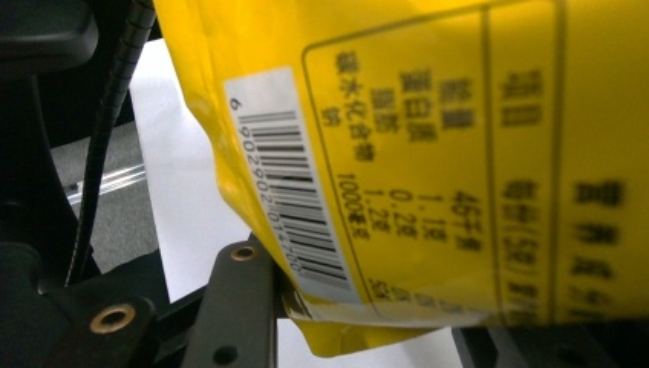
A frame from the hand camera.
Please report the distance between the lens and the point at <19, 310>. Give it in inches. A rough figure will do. 7in.
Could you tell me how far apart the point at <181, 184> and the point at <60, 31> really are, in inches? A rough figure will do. 4in.
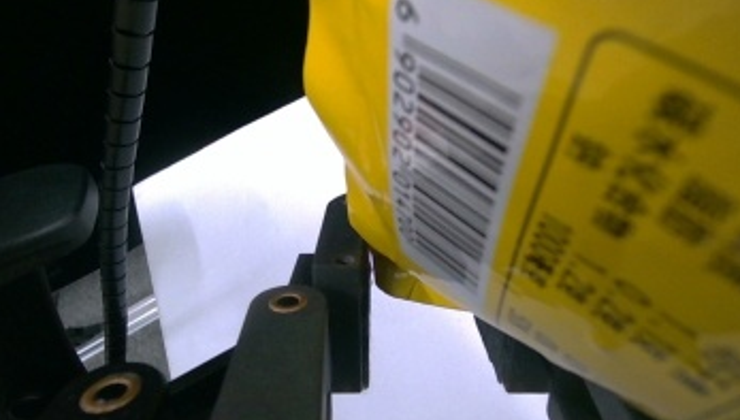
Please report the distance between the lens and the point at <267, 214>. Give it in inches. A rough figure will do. 13in.
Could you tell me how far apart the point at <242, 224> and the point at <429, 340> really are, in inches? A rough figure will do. 6in.
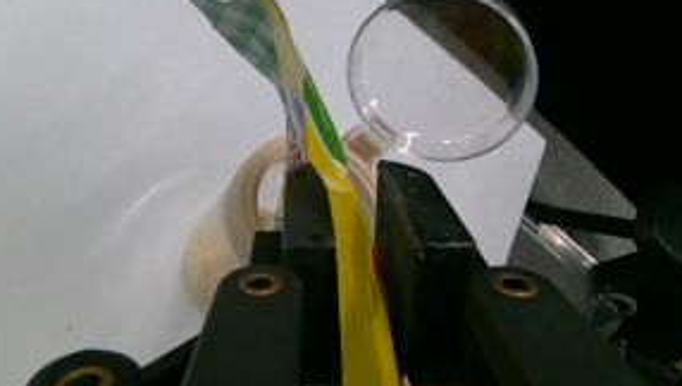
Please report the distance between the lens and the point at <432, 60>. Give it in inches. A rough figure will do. 9in.
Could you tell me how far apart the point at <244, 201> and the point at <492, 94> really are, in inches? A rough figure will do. 5in.
